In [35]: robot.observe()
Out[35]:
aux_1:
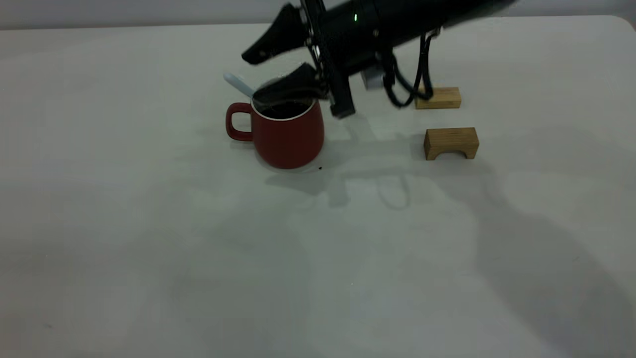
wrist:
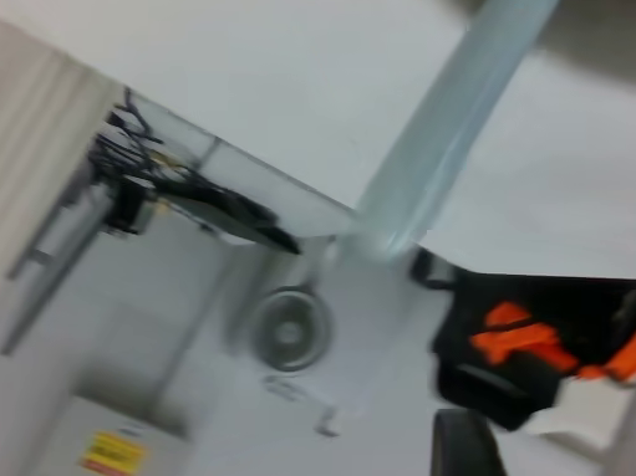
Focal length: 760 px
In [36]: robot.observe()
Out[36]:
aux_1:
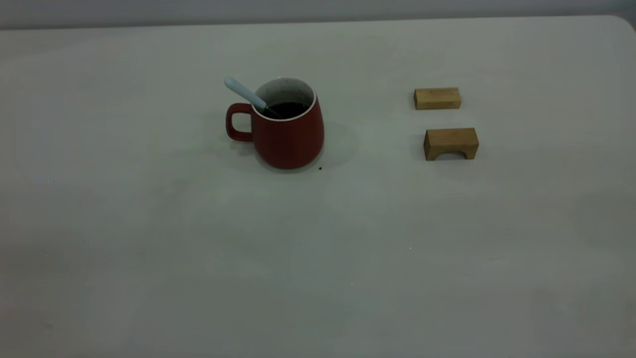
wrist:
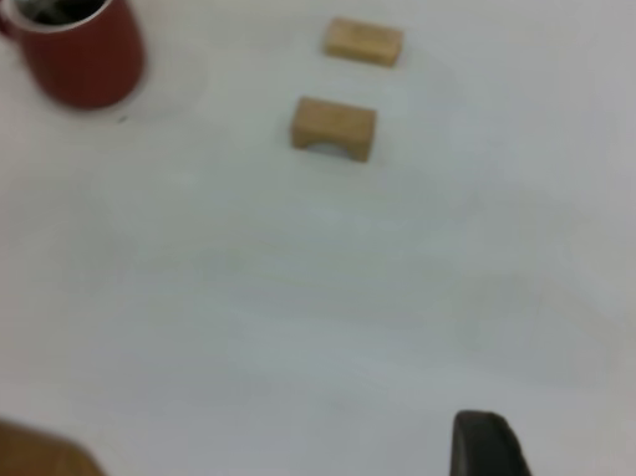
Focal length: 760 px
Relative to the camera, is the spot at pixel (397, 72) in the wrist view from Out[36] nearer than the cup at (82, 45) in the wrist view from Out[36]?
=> No
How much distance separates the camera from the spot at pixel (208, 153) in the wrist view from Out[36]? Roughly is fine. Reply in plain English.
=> The spot at pixel (208, 153) in the wrist view from Out[36] sits 0.6 m from the camera.
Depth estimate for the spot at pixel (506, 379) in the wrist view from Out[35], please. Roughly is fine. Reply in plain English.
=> The spot at pixel (506, 379) in the wrist view from Out[35] appears at a camera distance of 2.2 m.
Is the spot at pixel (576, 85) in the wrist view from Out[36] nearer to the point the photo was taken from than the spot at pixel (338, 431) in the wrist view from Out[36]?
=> No
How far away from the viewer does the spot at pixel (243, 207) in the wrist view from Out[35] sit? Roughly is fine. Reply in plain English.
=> In camera coordinates, the spot at pixel (243, 207) in the wrist view from Out[35] has a depth of 1.7 m.
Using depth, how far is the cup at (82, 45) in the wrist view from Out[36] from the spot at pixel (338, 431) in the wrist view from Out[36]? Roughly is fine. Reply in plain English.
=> As the crow flies, the cup at (82, 45) in the wrist view from Out[36] to the spot at pixel (338, 431) in the wrist view from Out[36] is 0.3 m.
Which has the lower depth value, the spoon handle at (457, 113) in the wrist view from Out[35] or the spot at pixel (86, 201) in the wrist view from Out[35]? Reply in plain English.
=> Of the spoon handle at (457, 113) in the wrist view from Out[35] and the spot at pixel (86, 201) in the wrist view from Out[35], the one in front from the camera's view is the spoon handle at (457, 113) in the wrist view from Out[35].
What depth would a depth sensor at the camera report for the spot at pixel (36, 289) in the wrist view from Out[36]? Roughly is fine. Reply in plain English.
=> The camera's distance to the spot at pixel (36, 289) in the wrist view from Out[36] comes out to 0.5 m.
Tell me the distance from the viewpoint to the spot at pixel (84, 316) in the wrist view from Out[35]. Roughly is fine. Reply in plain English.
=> From the lens, the spot at pixel (84, 316) in the wrist view from Out[35] is about 3.4 m away.
